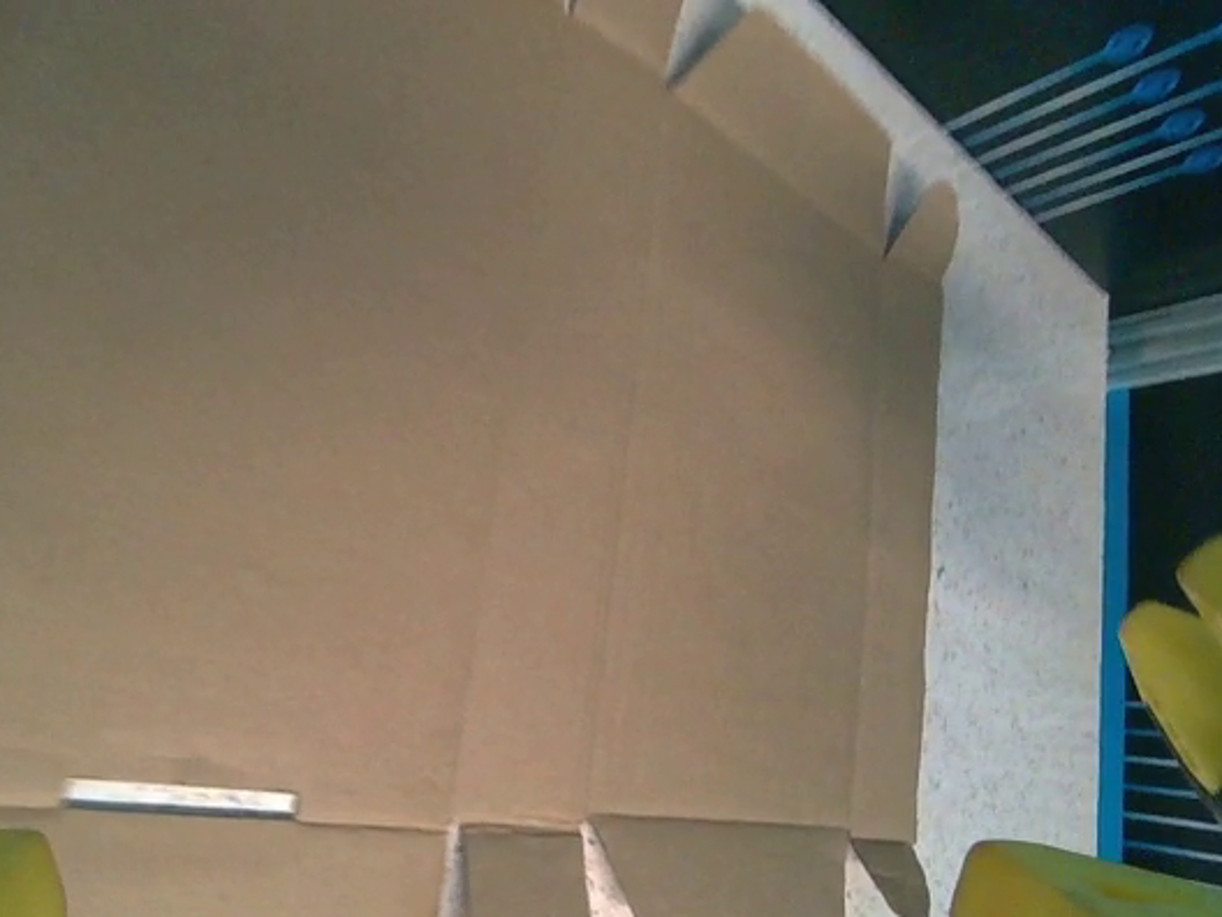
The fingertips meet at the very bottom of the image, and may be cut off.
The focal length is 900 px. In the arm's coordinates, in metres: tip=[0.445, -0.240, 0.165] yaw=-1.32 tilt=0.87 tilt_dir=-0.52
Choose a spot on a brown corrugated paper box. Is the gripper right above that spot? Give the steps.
Brown corrugated paper box: pixel (385, 411)
Where the gripper would land: (98, 756)
Gap right in the image ≈ 0.073 m
Gap up in the image ≈ 0.093 m
Image right, in the arm's axes = (cos(yaw), sin(yaw)) = (cos(-1.32), sin(-1.32)) = (0.248, -0.969)
Image up, in the arm's axes = (-sin(yaw), cos(yaw)) = (0.969, 0.248)
Move = gap right · image right + gap up · image up = 0.073 · (0.248, -0.969) + 0.093 · (0.969, 0.248) = (0.108, -0.048) m
Target = tip + move = (0.445, -0.240) + (0.108, -0.048) = (0.553, -0.288) m
Length of the move = √(0.108² + (-0.048)²) = 0.118 m
Lined up (within 0.02 m)? 0.118 ≥ 0.02, so no
